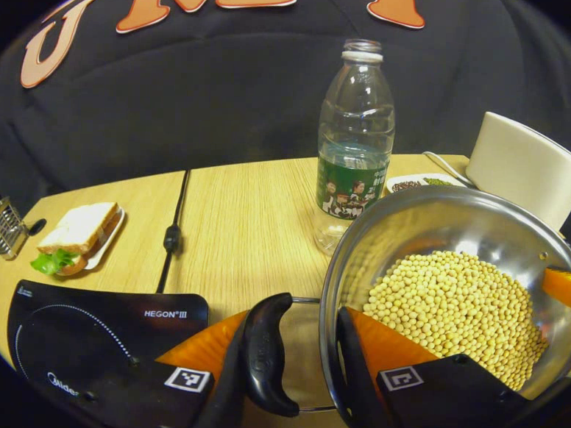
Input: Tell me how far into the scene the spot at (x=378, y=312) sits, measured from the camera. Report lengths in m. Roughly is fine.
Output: 0.17
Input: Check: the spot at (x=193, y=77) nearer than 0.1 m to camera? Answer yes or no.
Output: No.
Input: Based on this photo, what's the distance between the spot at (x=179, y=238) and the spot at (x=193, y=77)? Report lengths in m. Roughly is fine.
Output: 0.32
